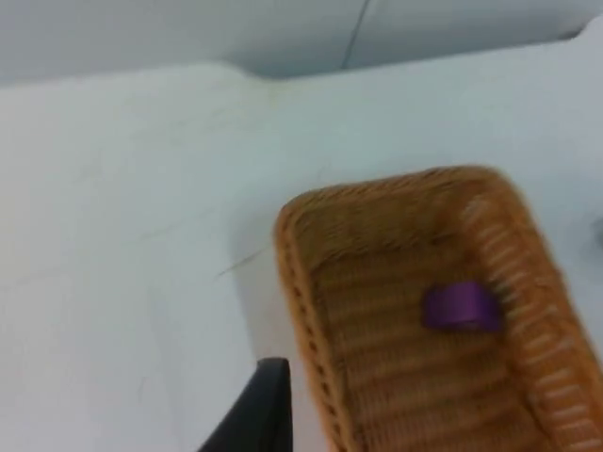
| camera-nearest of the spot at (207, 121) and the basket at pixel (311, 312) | the basket at pixel (311, 312) |
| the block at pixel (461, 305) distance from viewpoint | 43.0 centimeters |
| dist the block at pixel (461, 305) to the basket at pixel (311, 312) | 12.3 centimeters |
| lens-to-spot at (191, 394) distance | 40.7 centimeters |
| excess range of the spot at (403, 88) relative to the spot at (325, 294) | 10.7 centimeters |
